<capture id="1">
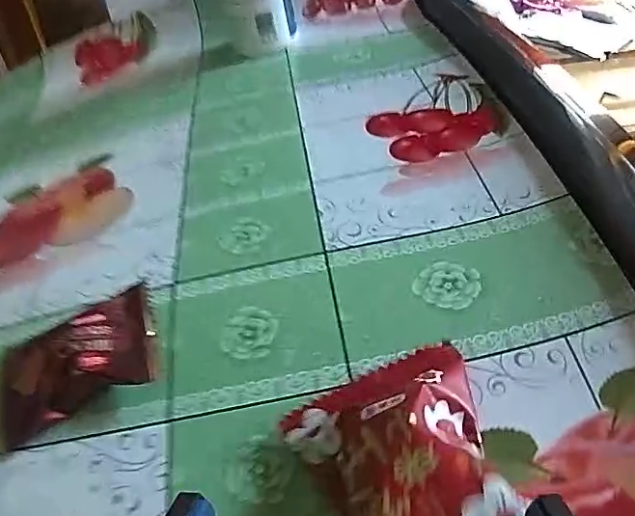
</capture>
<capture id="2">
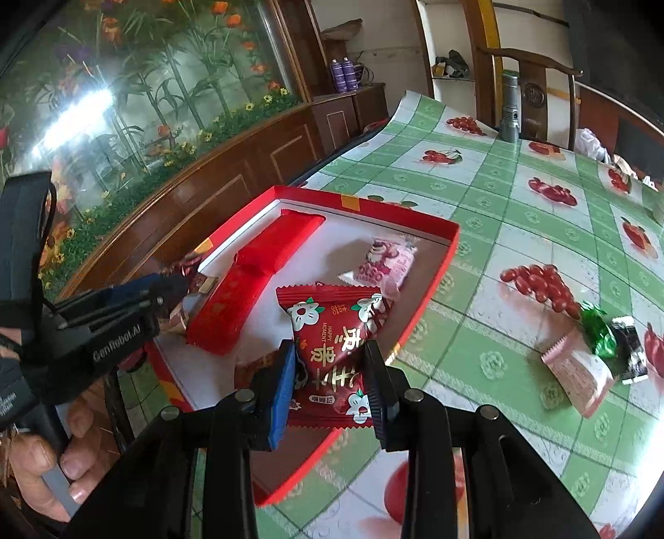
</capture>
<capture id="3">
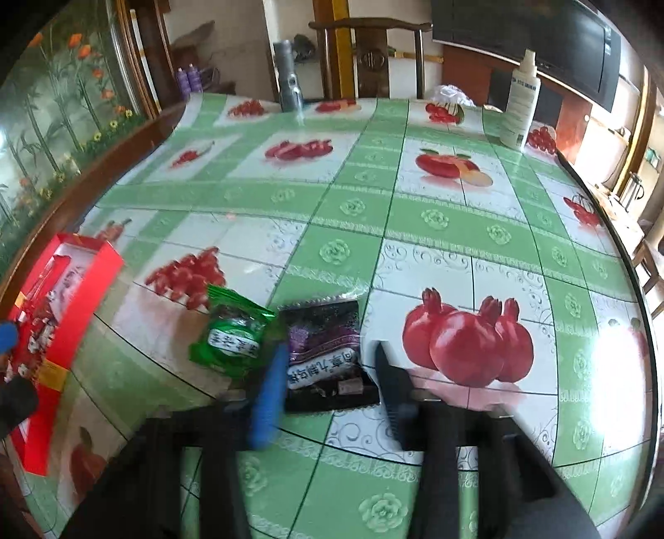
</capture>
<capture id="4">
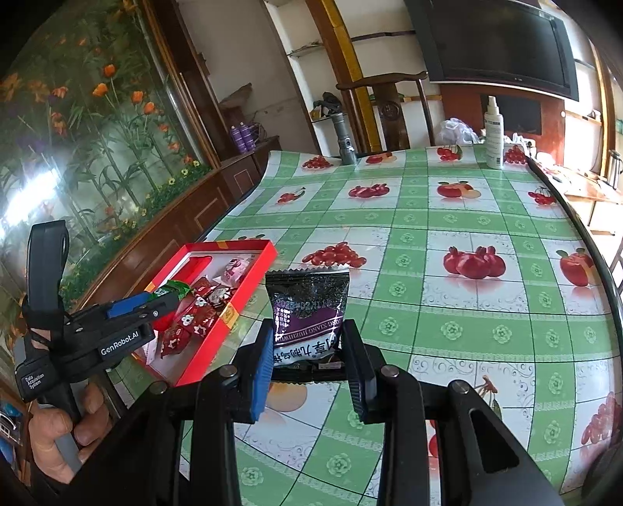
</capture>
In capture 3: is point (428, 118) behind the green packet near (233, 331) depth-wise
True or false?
True
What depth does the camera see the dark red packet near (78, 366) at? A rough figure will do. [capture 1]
Around 177 millimeters
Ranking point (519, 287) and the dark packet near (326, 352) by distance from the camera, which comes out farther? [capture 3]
Point (519, 287)
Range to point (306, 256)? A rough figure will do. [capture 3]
Around 176 millimeters
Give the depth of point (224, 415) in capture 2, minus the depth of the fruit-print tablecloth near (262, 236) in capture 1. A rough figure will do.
-169 millimeters
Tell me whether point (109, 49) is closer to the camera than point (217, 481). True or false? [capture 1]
False
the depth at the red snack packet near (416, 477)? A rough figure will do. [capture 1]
Around 125 millimeters
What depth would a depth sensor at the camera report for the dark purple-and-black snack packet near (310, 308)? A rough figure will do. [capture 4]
Around 117 millimeters
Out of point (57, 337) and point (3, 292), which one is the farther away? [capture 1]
Point (3, 292)
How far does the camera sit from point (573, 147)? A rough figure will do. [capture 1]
Around 232 millimeters
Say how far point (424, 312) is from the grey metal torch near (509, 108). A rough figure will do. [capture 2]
Around 487 millimeters
